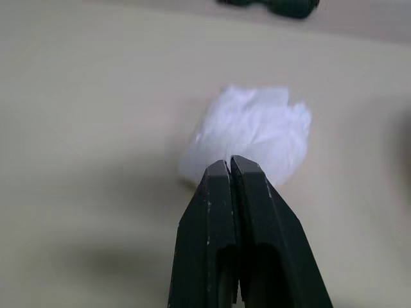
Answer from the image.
What depth would a depth sensor at the camera report for pixel (243, 149)? Measure in cm. Digits only.
=> 11.9
Depth of the white crumpled wad at (248, 131) from the viewer? Measure in cm. Digits only.
=> 12.2
Is pixel (238, 148) at less than 6 centimeters from the camera? Return a boolean.
=> False
Along the viewing direction, how far away is pixel (80, 253)? Measure in cm. Digits only.
=> 10.0
How far does the camera sit from pixel (223, 214)? Measure in cm. Digits only.
=> 6.3
I need the actual distance from pixel (277, 163) to the white crumpled wad at (248, 131), not the on-screen one. Measure in cm. Digits only.
=> 2.0
